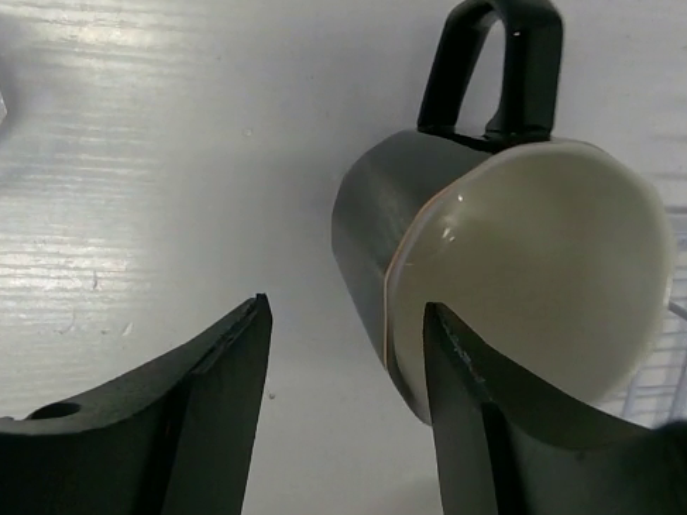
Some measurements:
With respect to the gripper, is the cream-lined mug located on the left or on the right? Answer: right
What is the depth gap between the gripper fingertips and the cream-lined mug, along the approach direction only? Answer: about 1.1 cm
